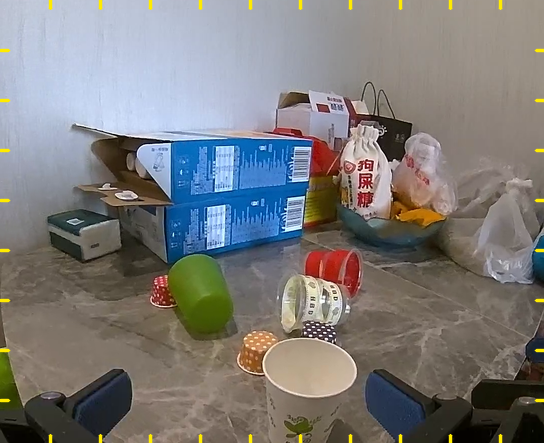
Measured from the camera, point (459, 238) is 702 millimetres away.
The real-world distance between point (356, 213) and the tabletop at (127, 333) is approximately 479 millimetres.
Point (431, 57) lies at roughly 1029 millimetres from the camera.
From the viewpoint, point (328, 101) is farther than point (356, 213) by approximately 267 millimetres.
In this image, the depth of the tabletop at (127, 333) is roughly 411 millimetres.
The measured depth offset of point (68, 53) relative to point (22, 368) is 298 millimetres.
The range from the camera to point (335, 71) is 1136 millimetres.
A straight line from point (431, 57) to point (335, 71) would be 312 millimetres long.
